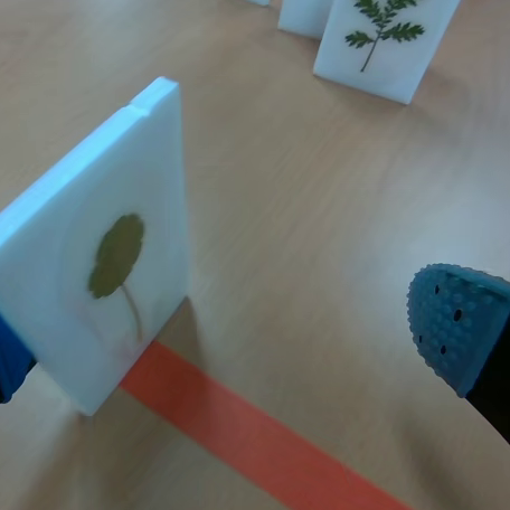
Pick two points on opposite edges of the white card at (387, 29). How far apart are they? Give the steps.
Actual span ≈ 5.5 cm
Edges: (331, 11), (436, 46)
Apparent span = √((436 - 331)² + (46 - 11)²) = 111 px
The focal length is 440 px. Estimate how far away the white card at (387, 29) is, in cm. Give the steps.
Depth = focal length · actual span / apparent span = 440 · 5.5 / 111 = 21.8 cm
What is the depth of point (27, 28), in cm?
26.7
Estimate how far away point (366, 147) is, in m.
0.218
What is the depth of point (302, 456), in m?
0.131
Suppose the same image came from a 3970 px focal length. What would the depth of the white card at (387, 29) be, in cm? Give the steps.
Depth = focal length · actual span / apparent span = 3970 · 5.5 / 111 = 196.7 cm
